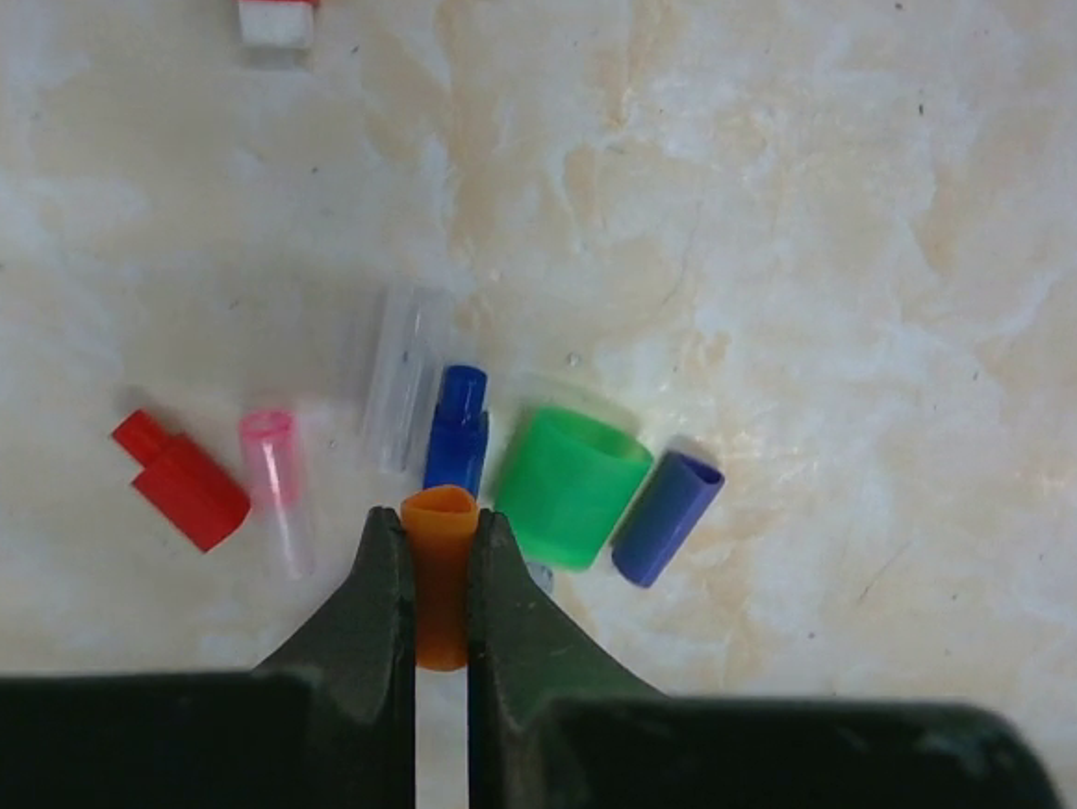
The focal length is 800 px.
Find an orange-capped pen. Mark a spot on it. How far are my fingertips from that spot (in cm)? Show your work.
Where the fingertips would meet: pixel (448, 532), depth ≈ 14.9 cm
Orange-capped pen: pixel (438, 511), depth ≈ 13.1 cm
Ahead = object depth − fingertip depth = 13.1 − 14.9 = -1.8 cm
Right of the fingertips ≈ -0.2 cm
Down from the fingertips ≈ -0.6 cm
Straight-line distance = √(ahead² + right² + down²) = √((-1.8)² + (-0.2)² + (-0.6)²) = 1.9 cm
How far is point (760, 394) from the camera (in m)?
0.171
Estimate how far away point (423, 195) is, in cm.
15.7
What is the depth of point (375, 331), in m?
0.170
